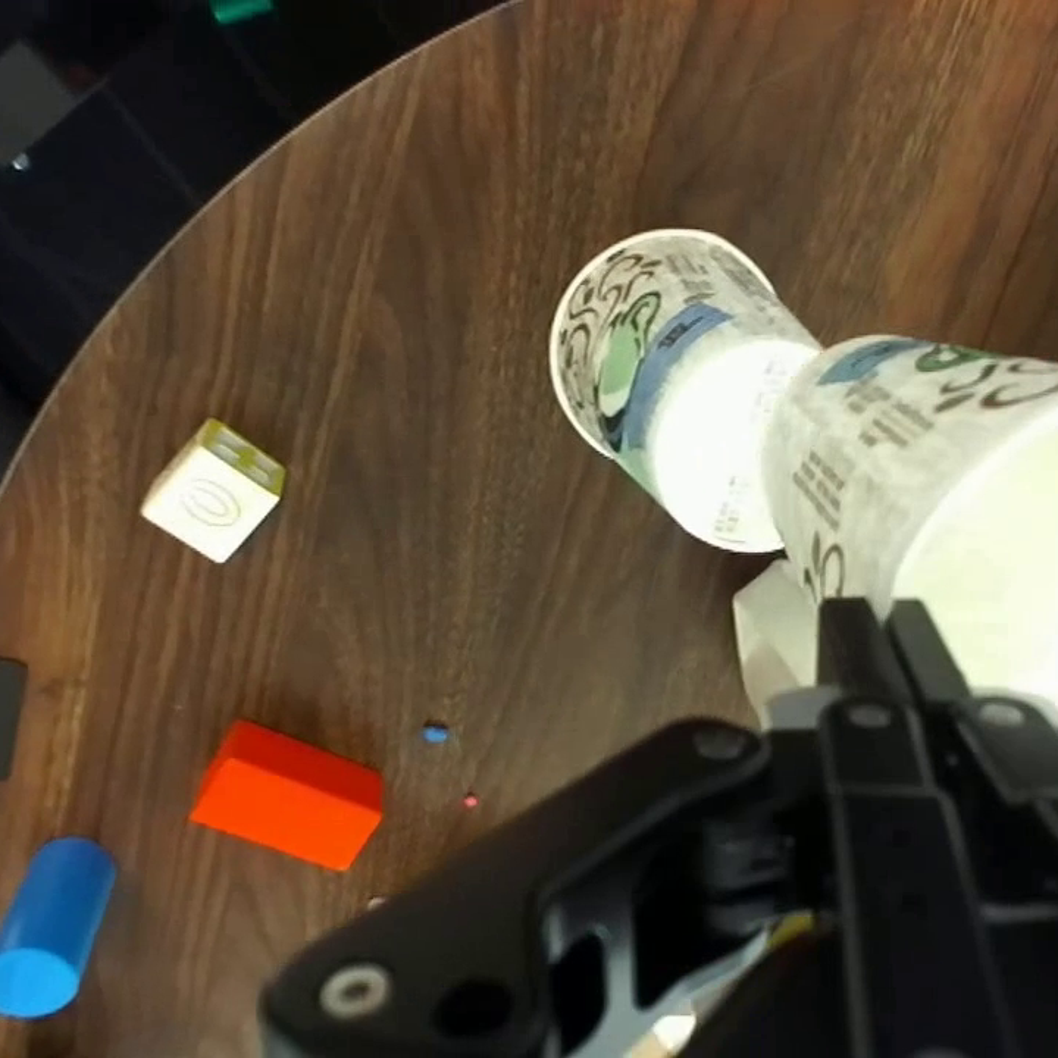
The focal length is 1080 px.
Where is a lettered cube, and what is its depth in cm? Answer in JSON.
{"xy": [210, 492], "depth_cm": 34.6}
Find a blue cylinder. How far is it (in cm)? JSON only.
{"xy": [47, 927], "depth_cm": 36.8}
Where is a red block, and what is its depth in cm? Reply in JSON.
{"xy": [288, 795], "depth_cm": 39.3}
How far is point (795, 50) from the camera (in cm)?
36.6
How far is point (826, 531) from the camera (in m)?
0.20
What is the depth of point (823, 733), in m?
0.12
